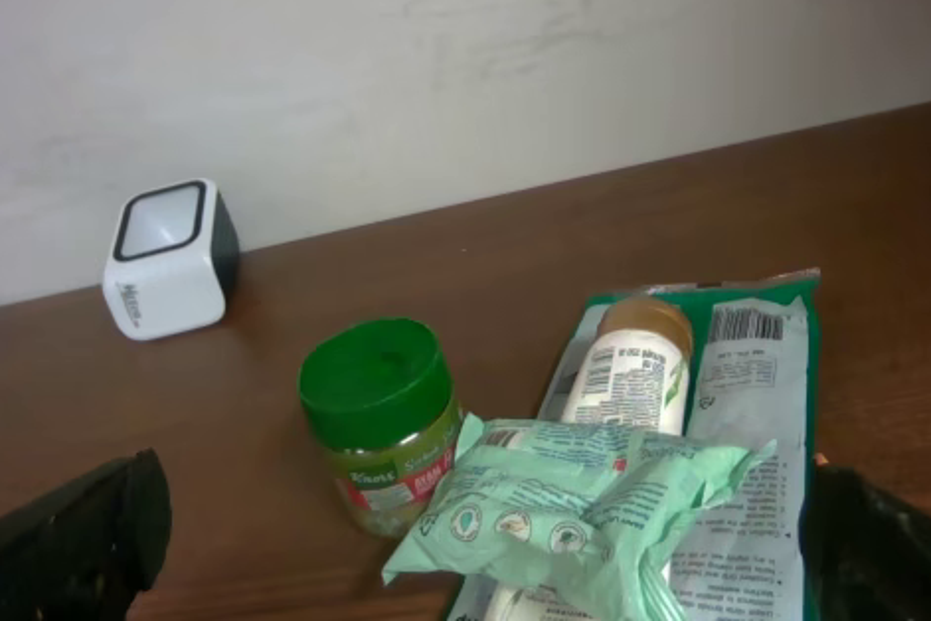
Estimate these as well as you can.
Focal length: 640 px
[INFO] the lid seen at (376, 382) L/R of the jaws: Left
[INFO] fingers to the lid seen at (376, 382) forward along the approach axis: 15.2 centimetres
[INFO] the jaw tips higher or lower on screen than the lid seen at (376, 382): Lower
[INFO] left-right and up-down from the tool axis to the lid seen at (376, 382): 4.0 centimetres to the left and 8.6 centimetres down
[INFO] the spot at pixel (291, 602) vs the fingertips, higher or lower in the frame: Lower
